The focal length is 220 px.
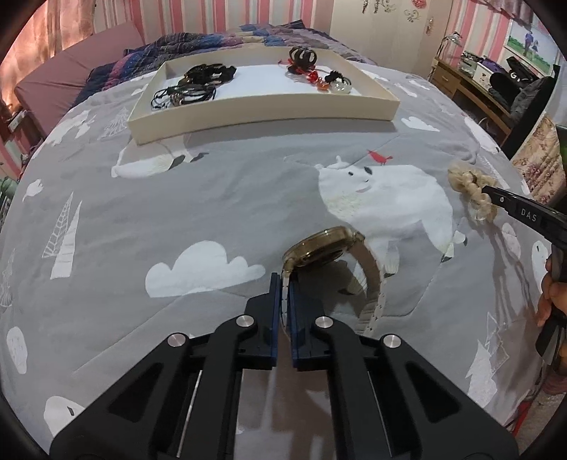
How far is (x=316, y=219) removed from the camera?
0.16 meters

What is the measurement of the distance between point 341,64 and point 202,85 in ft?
0.82

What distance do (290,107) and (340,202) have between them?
0.401 feet

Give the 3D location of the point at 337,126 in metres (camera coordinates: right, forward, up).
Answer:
(0.061, 0.225, 0.112)

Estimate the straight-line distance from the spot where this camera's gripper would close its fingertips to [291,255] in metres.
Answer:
0.02

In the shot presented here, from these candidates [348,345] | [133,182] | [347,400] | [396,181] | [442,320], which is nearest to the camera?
[347,400]

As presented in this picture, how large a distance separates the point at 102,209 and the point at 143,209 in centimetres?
5.0

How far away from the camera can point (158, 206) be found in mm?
155

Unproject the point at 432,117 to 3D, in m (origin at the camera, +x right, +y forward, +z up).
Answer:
(0.266, 0.290, 0.194)

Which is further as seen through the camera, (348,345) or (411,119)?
(411,119)

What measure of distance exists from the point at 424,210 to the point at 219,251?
17.8 centimetres

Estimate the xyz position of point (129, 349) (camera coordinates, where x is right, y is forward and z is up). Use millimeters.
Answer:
(-99, 98, -80)

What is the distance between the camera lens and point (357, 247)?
0.385 ft

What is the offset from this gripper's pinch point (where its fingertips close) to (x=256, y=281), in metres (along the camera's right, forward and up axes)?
(-0.017, 0.001, 0.001)

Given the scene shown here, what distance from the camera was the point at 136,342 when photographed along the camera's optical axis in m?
0.10

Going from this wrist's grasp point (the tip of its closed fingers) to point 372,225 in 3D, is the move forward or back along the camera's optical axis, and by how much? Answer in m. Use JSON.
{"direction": "forward", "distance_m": 0.029}

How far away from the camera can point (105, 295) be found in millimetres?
113

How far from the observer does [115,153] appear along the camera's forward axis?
187mm

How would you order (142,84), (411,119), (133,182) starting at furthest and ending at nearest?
1. (142,84)
2. (411,119)
3. (133,182)

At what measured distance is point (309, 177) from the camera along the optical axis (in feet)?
0.59

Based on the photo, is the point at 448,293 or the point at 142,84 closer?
the point at 448,293

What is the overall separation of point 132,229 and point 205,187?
0.07m

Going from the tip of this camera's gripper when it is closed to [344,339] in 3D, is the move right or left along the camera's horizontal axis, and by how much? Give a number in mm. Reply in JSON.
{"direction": "right", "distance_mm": 20}

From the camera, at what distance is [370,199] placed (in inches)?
6.81

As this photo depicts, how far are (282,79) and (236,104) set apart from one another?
15.6 cm

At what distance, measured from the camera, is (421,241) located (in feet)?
0.51
